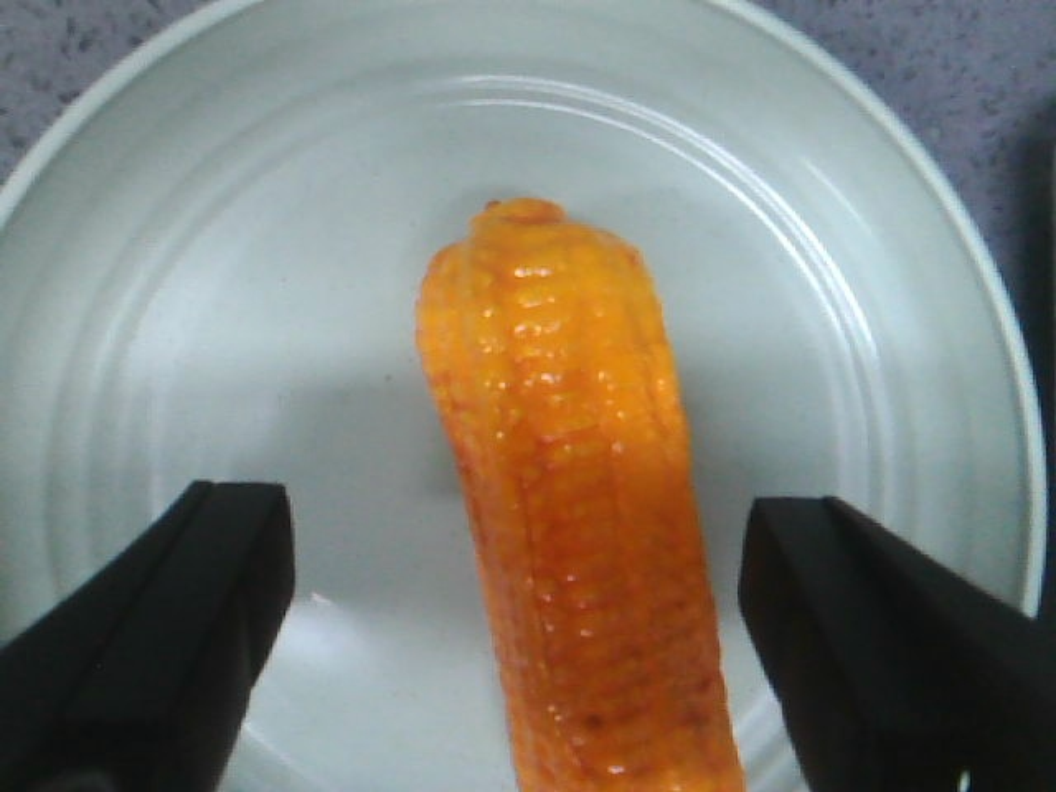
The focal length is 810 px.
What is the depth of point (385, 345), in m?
0.161
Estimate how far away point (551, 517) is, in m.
0.122
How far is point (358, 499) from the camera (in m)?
0.160
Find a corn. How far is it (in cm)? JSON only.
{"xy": [548, 362], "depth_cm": 12.4}
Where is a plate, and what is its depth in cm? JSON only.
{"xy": [225, 226], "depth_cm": 15.4}
